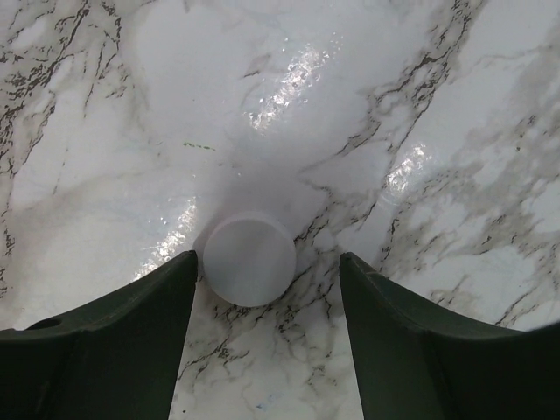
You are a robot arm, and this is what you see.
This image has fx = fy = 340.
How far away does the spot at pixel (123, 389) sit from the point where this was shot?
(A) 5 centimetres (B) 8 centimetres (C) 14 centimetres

B

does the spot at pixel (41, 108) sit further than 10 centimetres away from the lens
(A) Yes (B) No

A

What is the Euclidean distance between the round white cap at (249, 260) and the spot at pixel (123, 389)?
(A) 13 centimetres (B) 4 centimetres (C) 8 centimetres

C

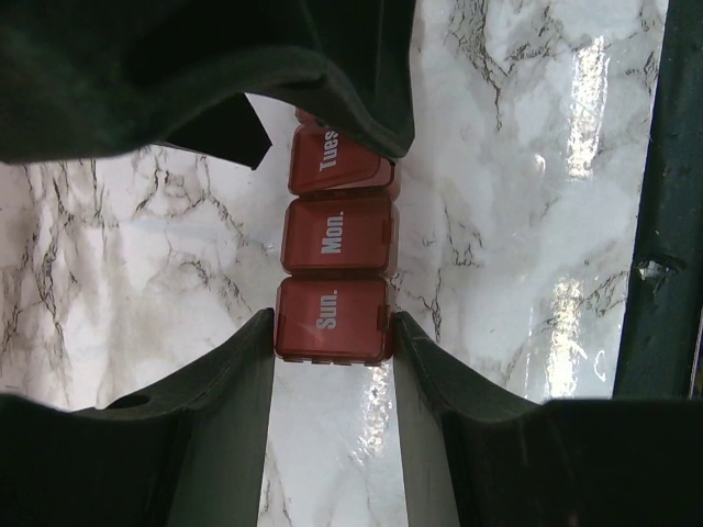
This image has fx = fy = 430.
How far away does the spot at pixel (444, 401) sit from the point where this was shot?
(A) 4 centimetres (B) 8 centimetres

B

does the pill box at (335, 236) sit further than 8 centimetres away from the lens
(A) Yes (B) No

A

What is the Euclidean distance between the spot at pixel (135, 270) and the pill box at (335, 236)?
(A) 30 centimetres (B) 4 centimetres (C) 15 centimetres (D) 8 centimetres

C

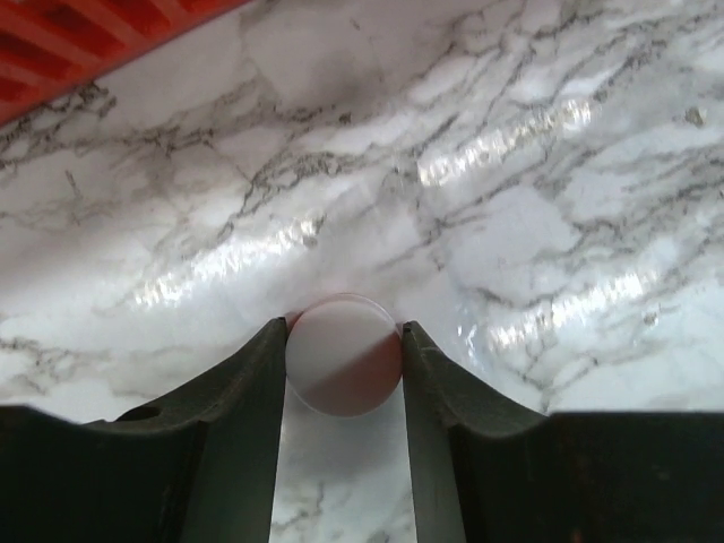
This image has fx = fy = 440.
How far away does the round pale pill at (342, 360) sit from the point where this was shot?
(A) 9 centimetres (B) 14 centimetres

B

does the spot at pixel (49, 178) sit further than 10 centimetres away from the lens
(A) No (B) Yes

B

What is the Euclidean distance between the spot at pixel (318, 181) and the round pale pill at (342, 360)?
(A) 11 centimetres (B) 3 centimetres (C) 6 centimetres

C

